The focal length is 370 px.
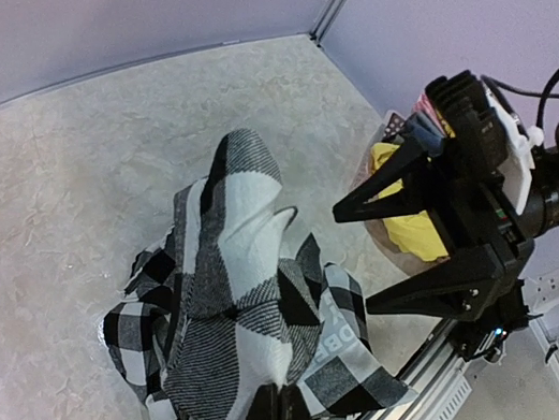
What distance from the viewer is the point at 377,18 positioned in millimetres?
778

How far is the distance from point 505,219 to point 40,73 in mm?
662

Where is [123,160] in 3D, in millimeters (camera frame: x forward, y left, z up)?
(519, 237, 75)

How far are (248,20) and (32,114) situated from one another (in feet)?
1.590

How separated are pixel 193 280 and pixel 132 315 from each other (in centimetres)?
29.4

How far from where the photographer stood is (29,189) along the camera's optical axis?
43.8 centimetres

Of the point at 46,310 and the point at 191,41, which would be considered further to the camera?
the point at 191,41

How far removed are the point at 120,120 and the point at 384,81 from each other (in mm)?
619

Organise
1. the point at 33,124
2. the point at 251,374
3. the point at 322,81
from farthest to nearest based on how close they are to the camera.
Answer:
the point at 322,81
the point at 33,124
the point at 251,374

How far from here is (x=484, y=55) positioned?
2.061ft

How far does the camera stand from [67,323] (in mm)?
386

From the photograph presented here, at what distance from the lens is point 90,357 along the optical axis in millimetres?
381

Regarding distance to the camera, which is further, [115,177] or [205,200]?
[115,177]

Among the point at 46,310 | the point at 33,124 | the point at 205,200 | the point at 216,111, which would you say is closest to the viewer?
the point at 205,200

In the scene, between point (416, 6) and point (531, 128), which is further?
point (416, 6)

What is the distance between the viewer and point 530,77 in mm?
572

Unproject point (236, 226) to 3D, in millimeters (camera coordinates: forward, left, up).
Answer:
(118, 14, -5)

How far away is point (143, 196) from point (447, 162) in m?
0.416

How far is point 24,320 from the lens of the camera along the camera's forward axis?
36.4 cm

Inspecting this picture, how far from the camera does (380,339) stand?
21.34 inches

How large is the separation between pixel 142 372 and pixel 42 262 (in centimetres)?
19.9

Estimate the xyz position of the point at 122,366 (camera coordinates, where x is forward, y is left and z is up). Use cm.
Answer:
(37.9, 18.6, -18.6)

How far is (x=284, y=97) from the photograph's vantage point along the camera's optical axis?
0.717 meters
